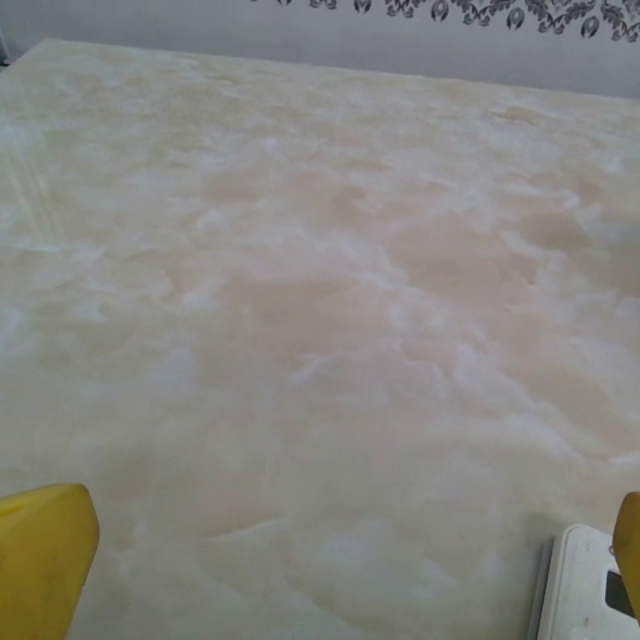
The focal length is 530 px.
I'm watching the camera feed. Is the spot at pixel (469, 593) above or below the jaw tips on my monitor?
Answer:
Below.
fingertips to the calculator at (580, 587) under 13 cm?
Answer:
Yes.
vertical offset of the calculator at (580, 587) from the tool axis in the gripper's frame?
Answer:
5.1 cm down.
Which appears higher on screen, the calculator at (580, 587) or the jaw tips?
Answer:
The jaw tips.
